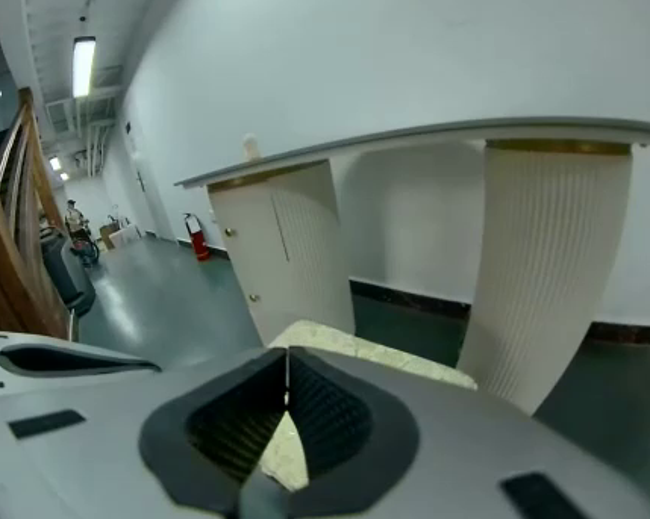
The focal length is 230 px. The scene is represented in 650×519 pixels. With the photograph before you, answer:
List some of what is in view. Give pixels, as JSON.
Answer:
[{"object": "stool", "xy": [371, 357]}]

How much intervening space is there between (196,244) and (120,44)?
2.532 m

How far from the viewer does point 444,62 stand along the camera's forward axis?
0.550 metres

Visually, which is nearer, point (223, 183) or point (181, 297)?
point (223, 183)

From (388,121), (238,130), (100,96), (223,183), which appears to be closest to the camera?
(223,183)

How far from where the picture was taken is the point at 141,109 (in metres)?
1.695

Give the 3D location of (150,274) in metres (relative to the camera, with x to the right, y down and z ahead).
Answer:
(-1.715, 0.199, 1.900)

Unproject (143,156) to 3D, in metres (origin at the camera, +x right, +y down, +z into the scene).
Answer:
(-2.241, -1.241, 2.116)

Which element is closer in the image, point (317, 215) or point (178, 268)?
point (317, 215)

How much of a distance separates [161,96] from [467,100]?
2283mm

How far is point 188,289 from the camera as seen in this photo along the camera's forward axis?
158.3 centimetres

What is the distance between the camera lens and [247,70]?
0.909 meters

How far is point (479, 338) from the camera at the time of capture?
519 mm

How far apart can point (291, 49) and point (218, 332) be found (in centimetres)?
146.1

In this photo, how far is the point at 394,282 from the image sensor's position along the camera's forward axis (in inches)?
41.38

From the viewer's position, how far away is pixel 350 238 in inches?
41.84

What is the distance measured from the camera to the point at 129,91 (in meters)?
1.698

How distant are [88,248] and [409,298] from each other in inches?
159.47
